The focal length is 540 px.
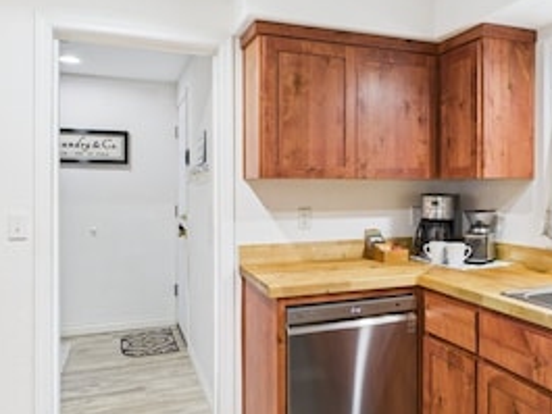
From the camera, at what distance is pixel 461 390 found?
83.3 inches

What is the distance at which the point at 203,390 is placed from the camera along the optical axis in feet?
11.7

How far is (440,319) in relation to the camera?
2247 millimetres

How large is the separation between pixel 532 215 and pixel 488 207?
330 millimetres

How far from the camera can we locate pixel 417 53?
2858 mm

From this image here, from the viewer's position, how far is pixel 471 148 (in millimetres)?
2613

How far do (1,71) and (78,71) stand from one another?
2.59 metres

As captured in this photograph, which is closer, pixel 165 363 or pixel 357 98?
pixel 357 98

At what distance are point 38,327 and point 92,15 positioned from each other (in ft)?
4.77

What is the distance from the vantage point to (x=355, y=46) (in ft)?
9.00

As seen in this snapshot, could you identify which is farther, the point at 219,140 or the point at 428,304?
the point at 219,140

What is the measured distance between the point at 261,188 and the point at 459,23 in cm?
130

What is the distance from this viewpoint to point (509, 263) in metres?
2.72

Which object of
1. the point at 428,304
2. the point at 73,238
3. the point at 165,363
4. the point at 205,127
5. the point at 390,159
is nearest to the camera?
the point at 428,304

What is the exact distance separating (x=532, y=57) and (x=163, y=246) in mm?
3720

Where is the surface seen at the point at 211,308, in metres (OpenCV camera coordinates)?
(-0.33, 0.56, 3.01)

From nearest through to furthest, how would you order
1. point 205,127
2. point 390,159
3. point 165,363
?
point 390,159
point 205,127
point 165,363

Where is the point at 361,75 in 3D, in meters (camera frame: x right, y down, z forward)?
(0.45, -0.67, 2.75)

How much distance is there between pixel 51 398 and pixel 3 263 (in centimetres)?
65

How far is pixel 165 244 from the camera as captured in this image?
5.30 metres

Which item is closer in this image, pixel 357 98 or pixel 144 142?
pixel 357 98

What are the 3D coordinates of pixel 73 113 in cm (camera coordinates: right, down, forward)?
(-173, -82, 508)

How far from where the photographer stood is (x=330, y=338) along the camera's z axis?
2.26 m
